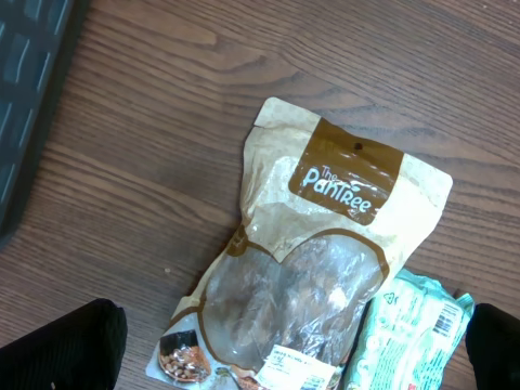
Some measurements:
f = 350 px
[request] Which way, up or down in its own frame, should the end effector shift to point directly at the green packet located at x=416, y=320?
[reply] down
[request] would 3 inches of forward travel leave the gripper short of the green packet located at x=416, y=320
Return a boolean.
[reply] true
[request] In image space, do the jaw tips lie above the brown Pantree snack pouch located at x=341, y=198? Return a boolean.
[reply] false
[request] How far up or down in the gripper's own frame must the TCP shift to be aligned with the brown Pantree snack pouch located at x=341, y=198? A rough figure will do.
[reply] 4 centimeters down
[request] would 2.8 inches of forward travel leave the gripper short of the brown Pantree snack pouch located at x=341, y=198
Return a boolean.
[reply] true
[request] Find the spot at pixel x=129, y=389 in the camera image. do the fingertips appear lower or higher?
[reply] higher
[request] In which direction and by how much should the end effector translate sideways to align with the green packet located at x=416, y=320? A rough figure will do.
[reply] 10 centimeters right
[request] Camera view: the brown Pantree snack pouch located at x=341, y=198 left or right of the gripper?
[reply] right
